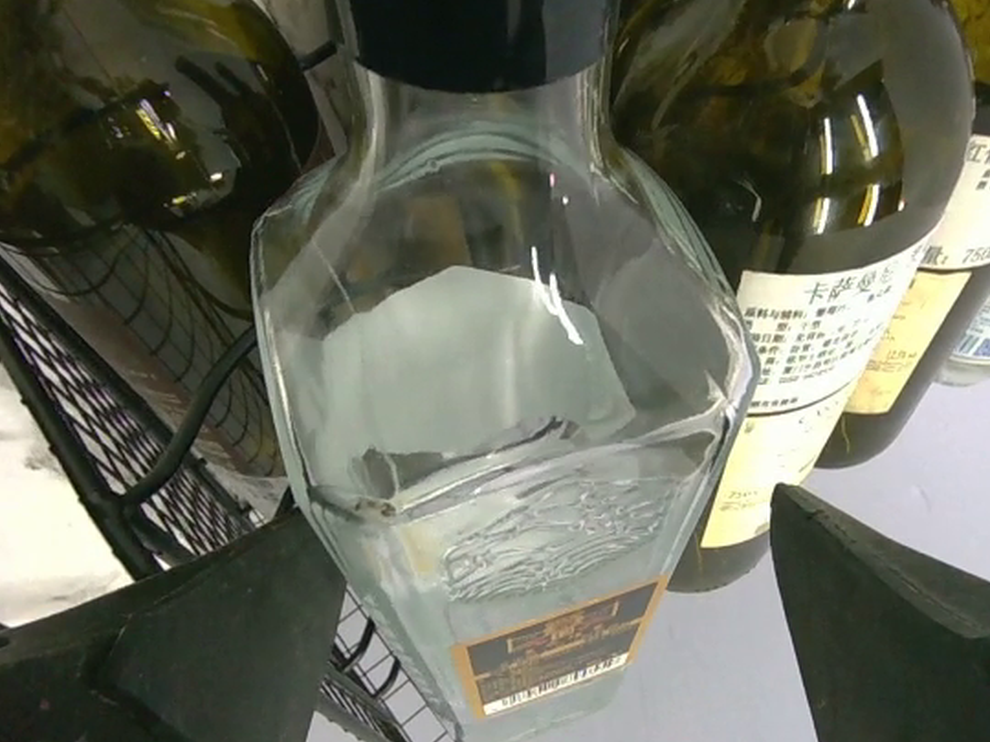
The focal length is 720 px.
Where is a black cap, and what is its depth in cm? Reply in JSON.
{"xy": [439, 24], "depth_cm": 7.5}
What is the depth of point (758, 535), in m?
0.234
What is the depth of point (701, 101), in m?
0.125
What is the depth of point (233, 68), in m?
0.143
